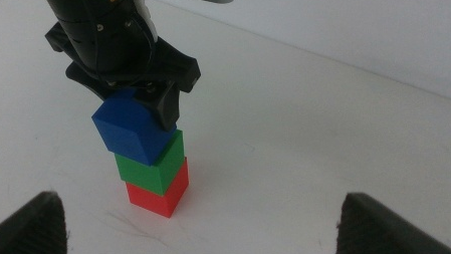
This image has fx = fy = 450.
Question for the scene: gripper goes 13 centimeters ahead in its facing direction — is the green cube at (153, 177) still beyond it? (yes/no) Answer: yes
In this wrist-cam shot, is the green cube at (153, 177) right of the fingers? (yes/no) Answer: no
